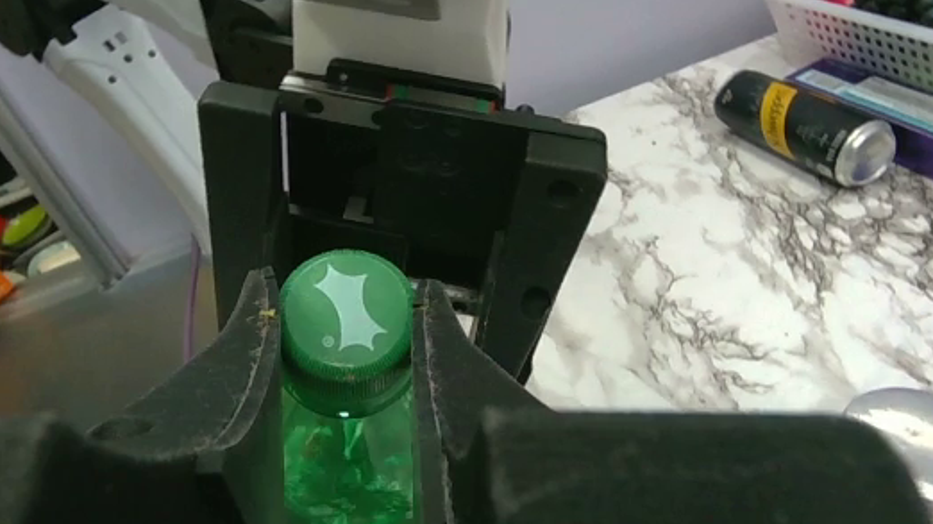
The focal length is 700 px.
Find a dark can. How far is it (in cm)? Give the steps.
Pixel: (823, 135)
Edge pixels: (719, 94), (890, 164)
Apparent span = √((890 - 719)² + (164 - 94)²) = 185 px
Physical span ≈ 14.9 cm
Distance = focal length × physical span / apparent span = 700 × 14.9 / 185 = 56.4 cm
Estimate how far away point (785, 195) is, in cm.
58.3
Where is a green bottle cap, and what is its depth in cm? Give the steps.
Pixel: (345, 303)
Edge pixels: (346, 251), (346, 414)
Apparent span = 414 - 251 = 163 px
Physical span ≈ 3.1 cm
Distance = focal length × physical span / apparent span = 700 × 3.1 / 163 = 13.3 cm
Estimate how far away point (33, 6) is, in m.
0.43
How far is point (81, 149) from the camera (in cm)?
76.3
